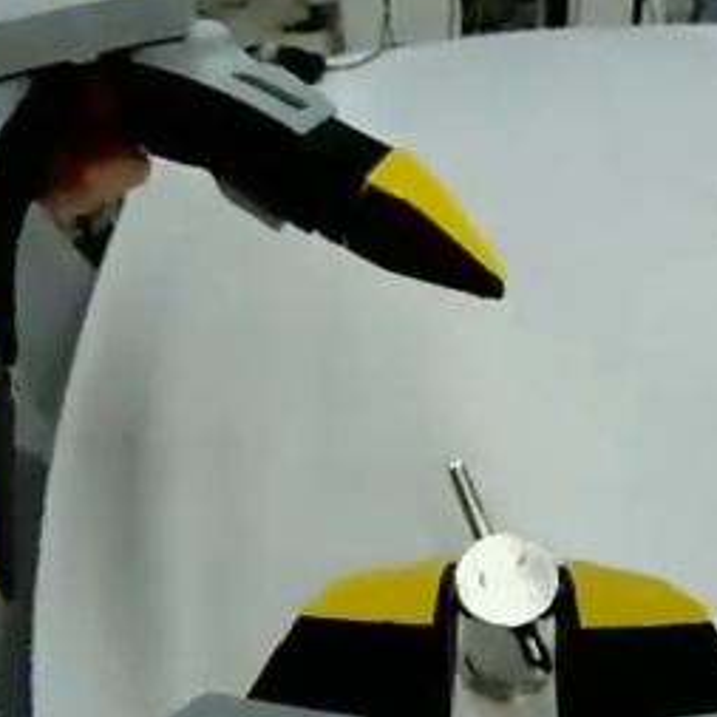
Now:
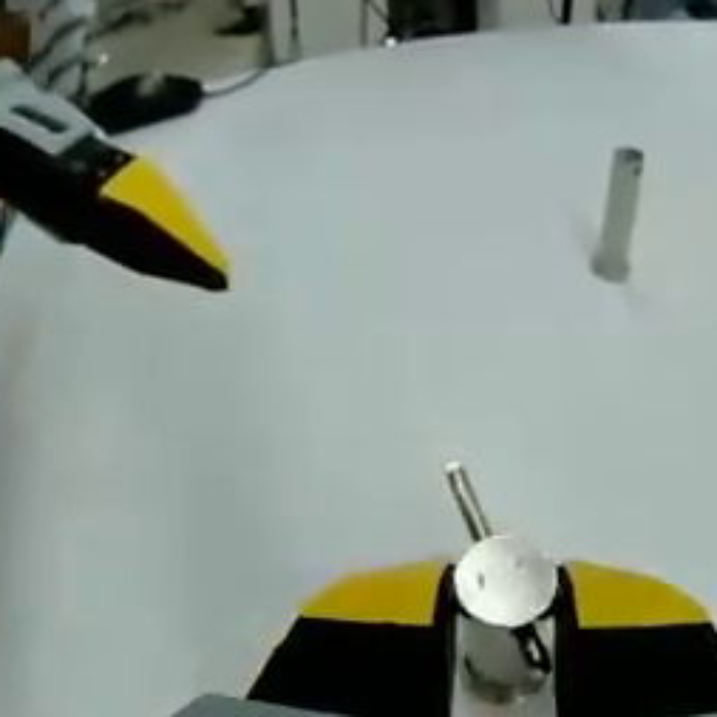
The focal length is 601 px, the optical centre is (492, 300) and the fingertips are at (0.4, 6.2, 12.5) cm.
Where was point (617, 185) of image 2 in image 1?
out of view
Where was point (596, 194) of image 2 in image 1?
out of view
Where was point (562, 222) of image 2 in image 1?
[696, 199]
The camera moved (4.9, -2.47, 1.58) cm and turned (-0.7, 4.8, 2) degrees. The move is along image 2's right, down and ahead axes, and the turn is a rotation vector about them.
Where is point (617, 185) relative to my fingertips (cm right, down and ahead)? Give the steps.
In image 1: out of view, so can't triangulate
Depth by eye ≈ 24.7 cm
Right of the camera ≈ 5.3 cm
Down from the camera ≈ -4.9 cm
From the fingertips = (right, down, depth) - fingertips = (5.3, -4.9, 24.7) - (0.4, 6.2, 12.5) = (4.9, -11.1, 12.2) cm
Is that point where the fingertips would close? no
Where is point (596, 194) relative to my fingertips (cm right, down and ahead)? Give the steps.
In image 1: out of view, so can't triangulate
Depth by eye ≈ 33.3 cm
Right of the camera ≈ 5.9 cm
Down from the camera ≈ -6.0 cm
From the fingertips = (right, down, depth) - fingertips = (5.9, -6.0, 33.3) - (0.4, 6.2, 12.5) = (5.5, -12.2, 20.8) cm
Is that point where the fingertips would close? no
